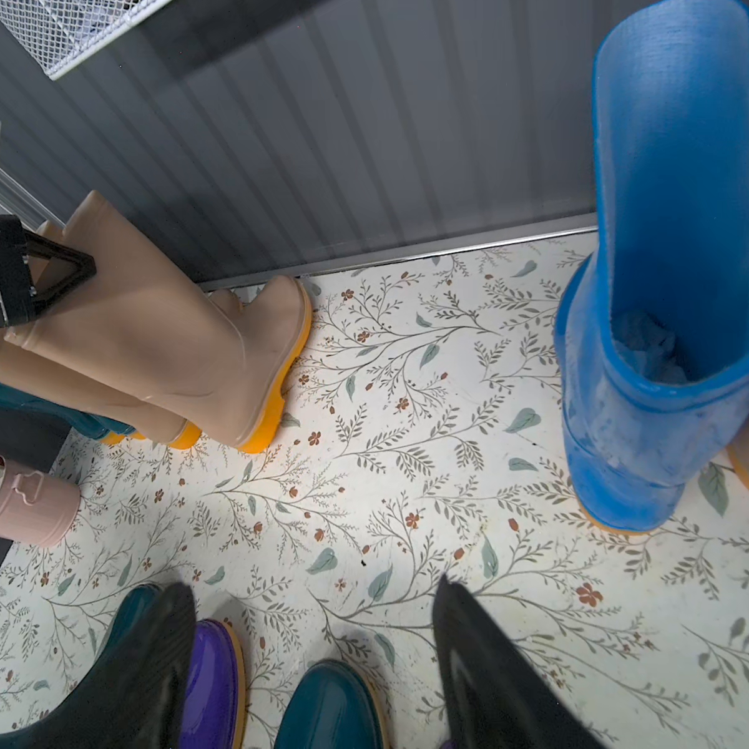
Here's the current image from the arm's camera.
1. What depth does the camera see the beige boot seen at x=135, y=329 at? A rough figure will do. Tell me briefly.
Around 0.39 m.
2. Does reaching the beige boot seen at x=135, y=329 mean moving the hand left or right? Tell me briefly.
Should be left.
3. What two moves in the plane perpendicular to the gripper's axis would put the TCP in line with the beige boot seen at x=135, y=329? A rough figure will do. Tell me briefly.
Move 0.17 m to the left and 0.06 m down.
